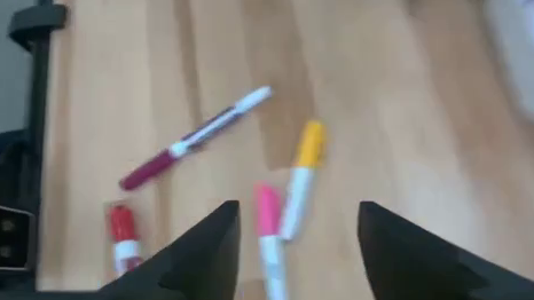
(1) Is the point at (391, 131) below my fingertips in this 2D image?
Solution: No.
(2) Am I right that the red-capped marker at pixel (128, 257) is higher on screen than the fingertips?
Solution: No.
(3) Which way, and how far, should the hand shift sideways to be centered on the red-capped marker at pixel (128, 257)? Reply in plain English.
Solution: 10.5 cm left, roughly.
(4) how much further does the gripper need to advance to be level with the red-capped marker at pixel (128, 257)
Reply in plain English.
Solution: 11.9 cm in the pointing direction.
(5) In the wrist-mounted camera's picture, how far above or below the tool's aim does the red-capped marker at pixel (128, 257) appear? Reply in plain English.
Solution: Move 10.5 cm down.
